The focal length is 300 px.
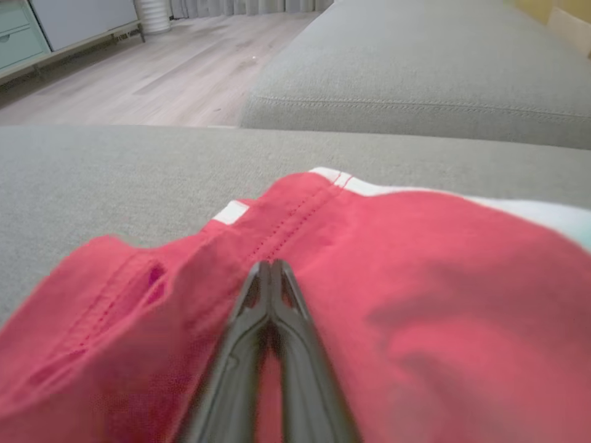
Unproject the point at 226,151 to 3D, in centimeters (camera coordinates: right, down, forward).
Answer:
(-5.6, -5.6, 24.4)

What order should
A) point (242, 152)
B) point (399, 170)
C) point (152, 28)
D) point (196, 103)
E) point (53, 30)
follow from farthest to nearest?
point (152, 28)
point (53, 30)
point (196, 103)
point (242, 152)
point (399, 170)

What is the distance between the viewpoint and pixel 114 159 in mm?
242

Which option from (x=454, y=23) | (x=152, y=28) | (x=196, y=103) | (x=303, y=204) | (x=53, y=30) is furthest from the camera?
(x=152, y=28)

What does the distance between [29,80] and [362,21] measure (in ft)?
7.91

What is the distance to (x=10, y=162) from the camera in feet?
0.82

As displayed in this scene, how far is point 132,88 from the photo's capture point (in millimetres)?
1626

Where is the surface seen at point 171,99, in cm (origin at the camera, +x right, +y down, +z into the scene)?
(-59.8, -58.9, 145.6)

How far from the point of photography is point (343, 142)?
0.830 ft

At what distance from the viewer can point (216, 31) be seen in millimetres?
2711

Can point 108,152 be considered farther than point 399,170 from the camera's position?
Yes

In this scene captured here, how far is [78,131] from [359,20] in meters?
0.61

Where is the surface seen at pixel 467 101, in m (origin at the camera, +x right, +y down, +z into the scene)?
(0.214, -0.149, 0.408)

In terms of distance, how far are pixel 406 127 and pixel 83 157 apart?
37.9 centimetres

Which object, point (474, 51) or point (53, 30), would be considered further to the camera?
point (53, 30)

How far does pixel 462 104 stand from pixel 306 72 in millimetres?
220

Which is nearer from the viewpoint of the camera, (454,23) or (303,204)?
(303,204)

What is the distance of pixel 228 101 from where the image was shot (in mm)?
1388

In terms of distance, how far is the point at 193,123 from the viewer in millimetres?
1226

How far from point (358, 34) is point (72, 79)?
82.03 inches

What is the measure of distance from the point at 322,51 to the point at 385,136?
32.8cm

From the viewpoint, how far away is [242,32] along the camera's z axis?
2550 millimetres

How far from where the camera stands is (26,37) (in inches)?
64.17
